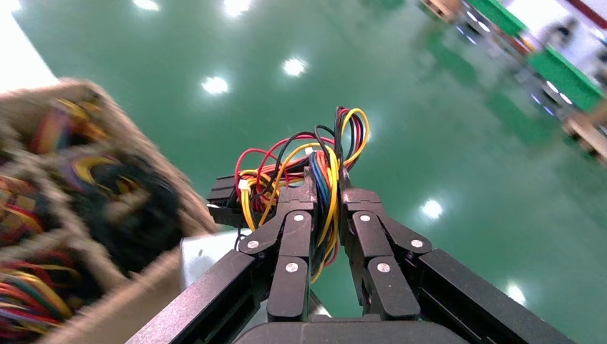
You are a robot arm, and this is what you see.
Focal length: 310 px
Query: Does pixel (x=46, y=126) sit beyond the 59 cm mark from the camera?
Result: No
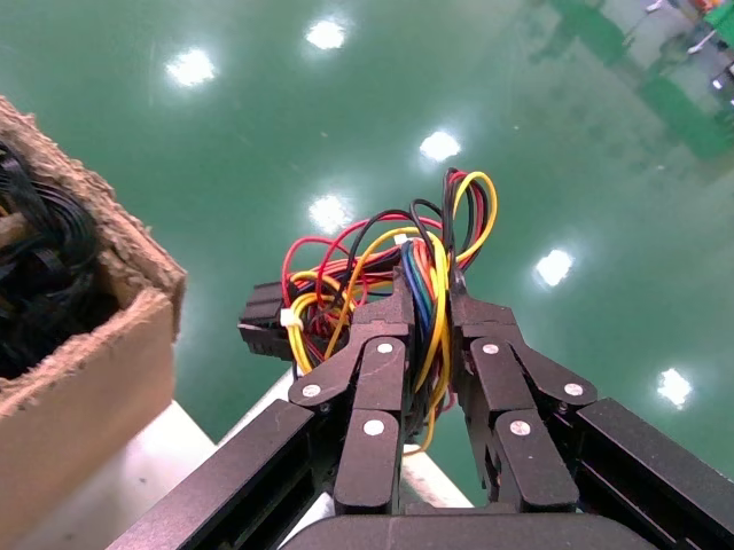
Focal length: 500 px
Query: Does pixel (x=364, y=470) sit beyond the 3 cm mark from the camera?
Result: Yes
